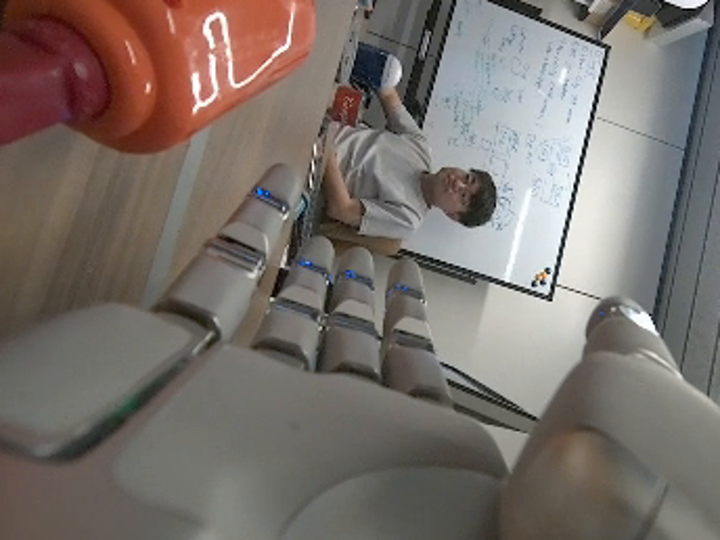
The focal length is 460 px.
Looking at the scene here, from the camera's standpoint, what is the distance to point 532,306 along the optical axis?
2.14m

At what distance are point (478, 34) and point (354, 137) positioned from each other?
0.81 meters

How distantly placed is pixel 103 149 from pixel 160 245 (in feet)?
0.23

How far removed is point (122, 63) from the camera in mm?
128

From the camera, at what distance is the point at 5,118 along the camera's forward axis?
11.4 centimetres

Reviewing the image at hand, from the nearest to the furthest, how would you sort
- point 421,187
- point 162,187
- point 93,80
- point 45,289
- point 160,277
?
point 93,80 < point 45,289 < point 162,187 < point 160,277 < point 421,187

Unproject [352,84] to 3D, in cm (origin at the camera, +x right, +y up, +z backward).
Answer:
(-0.7, 40.7, -111.8)

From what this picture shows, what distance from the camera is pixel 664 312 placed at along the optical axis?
2036 millimetres

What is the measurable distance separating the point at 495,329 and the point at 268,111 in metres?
1.97

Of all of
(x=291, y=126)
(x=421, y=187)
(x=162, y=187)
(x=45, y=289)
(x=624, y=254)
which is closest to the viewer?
(x=45, y=289)

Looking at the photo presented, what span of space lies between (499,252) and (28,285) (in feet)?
6.37

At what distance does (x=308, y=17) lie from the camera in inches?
7.44

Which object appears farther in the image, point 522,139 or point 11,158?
point 522,139

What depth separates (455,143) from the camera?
1.98 meters

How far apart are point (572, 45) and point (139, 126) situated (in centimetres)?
226.8

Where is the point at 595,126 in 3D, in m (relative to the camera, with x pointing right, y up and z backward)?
(1.195, 0.673, -2.152)

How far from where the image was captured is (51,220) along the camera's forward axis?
178mm

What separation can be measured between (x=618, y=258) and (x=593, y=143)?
55.6 centimetres

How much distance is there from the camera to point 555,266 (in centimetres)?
196.0

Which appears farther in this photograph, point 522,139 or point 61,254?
point 522,139

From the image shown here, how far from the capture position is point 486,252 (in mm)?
1974

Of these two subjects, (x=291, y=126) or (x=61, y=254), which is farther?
(x=291, y=126)

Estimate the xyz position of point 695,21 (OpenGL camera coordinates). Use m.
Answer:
(1.594, 1.094, -1.925)
